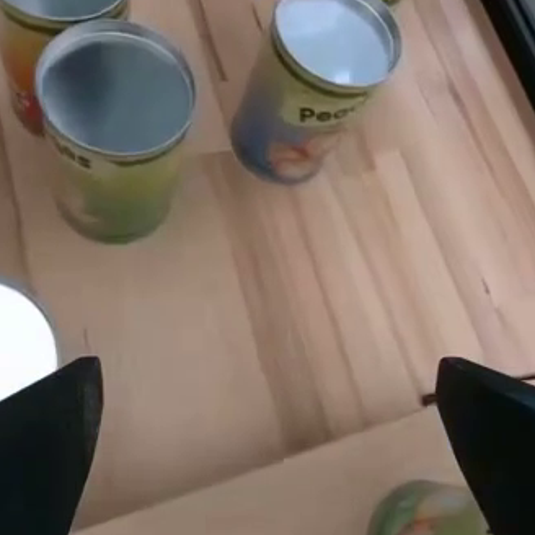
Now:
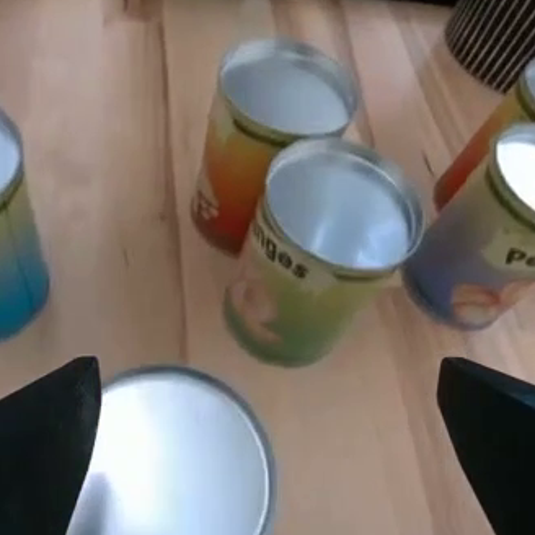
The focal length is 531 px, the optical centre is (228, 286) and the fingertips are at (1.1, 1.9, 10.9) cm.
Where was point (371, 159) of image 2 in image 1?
[141, 34]
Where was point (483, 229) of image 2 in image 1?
[276, 91]
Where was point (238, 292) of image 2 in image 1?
[55, 183]
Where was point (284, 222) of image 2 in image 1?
[55, 118]
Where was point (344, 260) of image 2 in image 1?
[118, 146]
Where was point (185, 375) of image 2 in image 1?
out of view
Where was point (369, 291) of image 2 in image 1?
[161, 167]
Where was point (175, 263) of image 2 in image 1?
[1, 158]
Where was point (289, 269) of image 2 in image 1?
[76, 162]
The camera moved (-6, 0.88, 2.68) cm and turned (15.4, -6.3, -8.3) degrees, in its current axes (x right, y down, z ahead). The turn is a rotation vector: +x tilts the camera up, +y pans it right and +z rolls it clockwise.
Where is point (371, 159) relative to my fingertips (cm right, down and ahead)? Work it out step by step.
Match in image 1: (141, 34)
Lens distortion: small
Corrected for the turn = (141, 34) rotated by (-15.4, 6.3, 8.3) degrees = (229, 189)
Parallax in x = 229 - 371 = -142 px
Pixels from centre = 229 - 228 = 1 px
Depth = (focal length * move right - pixels from centre * move ahead) / parallax = (531 * (-6) - 1 * 2.68) / (-142) = (-3186 - 2.68) / (-142) = -3188.68 / (-142) = 22.5 cm
Right of the camera = (x - centre x) * depth / focal length = (371 - 228) * 22.5 / 531 = 6.1 cm
Down from the camera = (y - centre y) * depth / focal length = (159 - 286) * 22.5 / 531 = -5.4 cm
Offset = (right, down, depth) - fingertips = (6.1, -5.4, 22.5) - (1.1, 1.9, 10.9) = (5.0, -7.3, 11.6) cm
Between the fingers? no
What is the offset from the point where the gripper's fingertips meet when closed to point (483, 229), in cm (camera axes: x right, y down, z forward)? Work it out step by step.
Match in image 1: (276, 91)
Lens distortion: small
Corrected for the turn = (276, 91) rotated by (-15.4, 6.3, 8.3) degrees = (348, 252)
Parallax in x = 348 - 483 = -135 px
Pixels from centre = 348 - 228 = 120 px
Depth = (focal length * move right - pixels from centre * move ahead) / parallax = (531 * (-6) - 120 * 2.68) / (-135) = (-3186 - 321.6) / (-135) = -3507.6 / (-135) = 26.0 cm
Right of the camera = (x - centre x) * depth / focal length = (483 - 228) * 26.0 / 531 = 12.5 cm
Down from the camera = (y - centre y) * depth / focal length = (229 - 286) * 26.0 / 531 = -2.8 cm
Offset = (right, down, depth) - fingertips = (12.5, -2.8, 26.0) - (1.1, 1.9, 10.9) = (11.4, -4.7, 15.1) cm
Between the fingers? no
